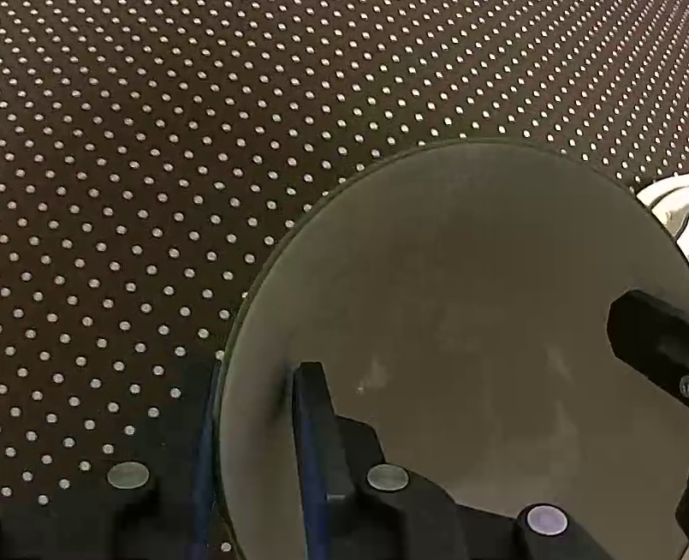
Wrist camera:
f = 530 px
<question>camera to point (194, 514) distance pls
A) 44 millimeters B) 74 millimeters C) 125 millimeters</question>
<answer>B</answer>
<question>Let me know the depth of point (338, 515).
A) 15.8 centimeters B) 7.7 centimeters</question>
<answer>B</answer>
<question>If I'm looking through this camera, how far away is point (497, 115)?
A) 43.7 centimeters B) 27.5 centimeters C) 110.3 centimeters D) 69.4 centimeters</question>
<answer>B</answer>
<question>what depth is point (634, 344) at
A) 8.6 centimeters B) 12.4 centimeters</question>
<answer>B</answer>
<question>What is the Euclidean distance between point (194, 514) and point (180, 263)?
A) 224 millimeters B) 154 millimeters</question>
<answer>B</answer>
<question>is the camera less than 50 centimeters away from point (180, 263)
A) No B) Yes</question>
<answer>B</answer>
